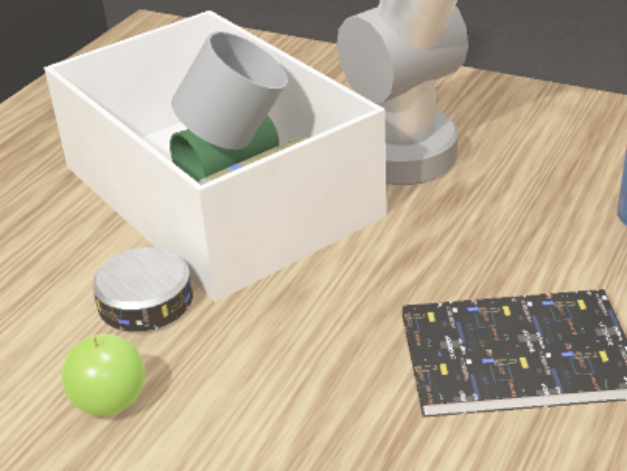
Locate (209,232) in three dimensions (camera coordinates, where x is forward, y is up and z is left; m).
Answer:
(0.873, 0.003, 0.089)

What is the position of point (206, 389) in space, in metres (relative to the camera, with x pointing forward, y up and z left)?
(0.827, -0.125, 0.087)

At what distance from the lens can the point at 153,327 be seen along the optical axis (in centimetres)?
88.1

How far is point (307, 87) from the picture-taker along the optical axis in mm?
1022

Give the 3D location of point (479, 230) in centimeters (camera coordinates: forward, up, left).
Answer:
(98.1, 0.4, -15.9)

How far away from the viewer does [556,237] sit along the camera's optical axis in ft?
3.170

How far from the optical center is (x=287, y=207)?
91.7 centimetres

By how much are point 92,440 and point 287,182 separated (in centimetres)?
27.7

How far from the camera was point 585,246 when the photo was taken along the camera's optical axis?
95.2cm

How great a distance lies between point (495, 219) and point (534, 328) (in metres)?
0.175

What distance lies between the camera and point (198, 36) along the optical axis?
3.727ft

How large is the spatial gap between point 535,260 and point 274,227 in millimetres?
241

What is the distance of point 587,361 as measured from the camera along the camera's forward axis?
31.91 inches

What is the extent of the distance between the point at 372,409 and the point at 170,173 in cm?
26.7

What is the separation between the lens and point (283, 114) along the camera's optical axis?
3.550 feet

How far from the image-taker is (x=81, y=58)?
1.060 m
